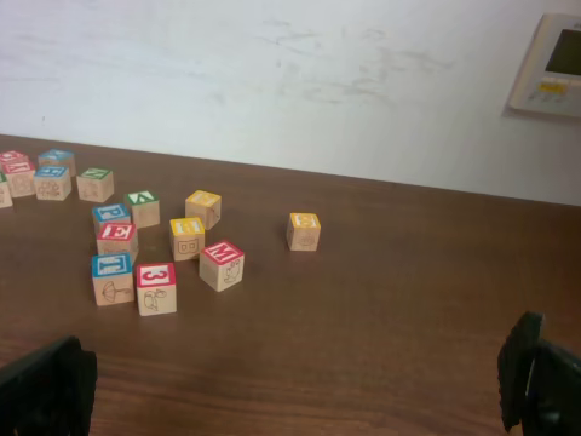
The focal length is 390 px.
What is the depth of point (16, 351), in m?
0.280
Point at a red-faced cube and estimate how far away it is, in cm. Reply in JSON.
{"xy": [116, 237], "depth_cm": 36.2}
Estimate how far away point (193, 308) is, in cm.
34.0
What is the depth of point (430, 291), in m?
0.403
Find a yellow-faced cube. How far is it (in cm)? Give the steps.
Location: (304, 228)
Edges: (303, 213), (303, 250)
Apparent size = 250 - 213 = 37 px
Actual size ≈ 4.0 cm
Depth = focal length × actual size / apparent size = 390 × 4.0 / 37 = 42.2 cm
